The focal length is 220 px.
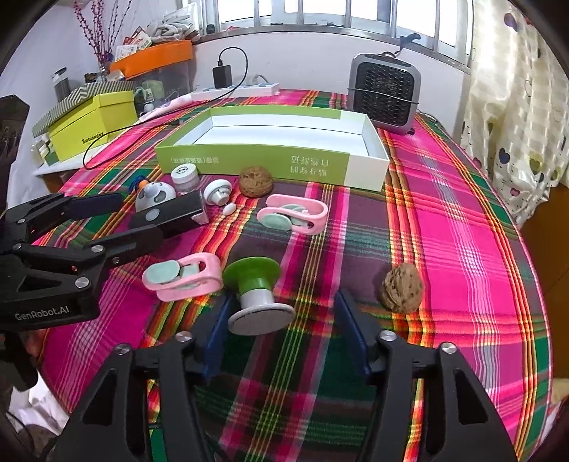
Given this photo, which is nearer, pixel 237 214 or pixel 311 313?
pixel 311 313

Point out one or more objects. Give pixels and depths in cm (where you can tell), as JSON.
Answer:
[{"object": "curtain", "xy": [515, 106]}, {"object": "grey heater", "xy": [384, 95], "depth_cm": 26.2}, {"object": "yellow-green box", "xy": [92, 124]}]

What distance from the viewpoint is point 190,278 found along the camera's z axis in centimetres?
11.4

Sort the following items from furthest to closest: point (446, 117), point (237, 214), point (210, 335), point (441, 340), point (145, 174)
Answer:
point (446, 117) → point (145, 174) → point (237, 214) → point (441, 340) → point (210, 335)

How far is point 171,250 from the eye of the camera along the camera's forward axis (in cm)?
15.1

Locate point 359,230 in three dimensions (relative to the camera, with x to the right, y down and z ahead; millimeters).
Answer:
(59, -6, 162)

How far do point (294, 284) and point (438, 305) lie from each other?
10.2cm

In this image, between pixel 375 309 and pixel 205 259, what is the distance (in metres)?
0.106

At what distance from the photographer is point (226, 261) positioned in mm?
145

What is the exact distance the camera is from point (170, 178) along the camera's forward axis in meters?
0.217

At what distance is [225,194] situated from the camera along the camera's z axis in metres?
0.172

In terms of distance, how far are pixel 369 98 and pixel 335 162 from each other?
0.675 ft

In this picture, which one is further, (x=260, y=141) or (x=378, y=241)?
(x=260, y=141)

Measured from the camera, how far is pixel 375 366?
0.064m

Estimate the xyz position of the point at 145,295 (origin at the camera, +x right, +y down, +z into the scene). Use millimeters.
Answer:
(-94, 39, 126)

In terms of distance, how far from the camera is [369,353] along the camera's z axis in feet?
0.226

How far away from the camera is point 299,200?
0.163m
